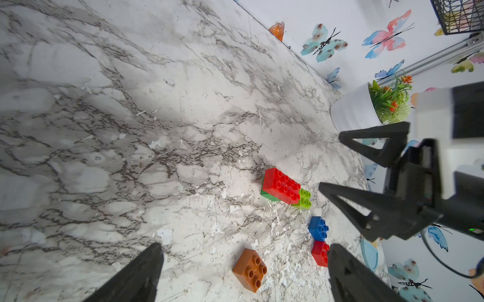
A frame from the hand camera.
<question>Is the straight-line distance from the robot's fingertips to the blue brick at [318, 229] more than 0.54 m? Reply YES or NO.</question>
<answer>NO</answer>
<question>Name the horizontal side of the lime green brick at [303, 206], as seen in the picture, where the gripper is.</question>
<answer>left</answer>
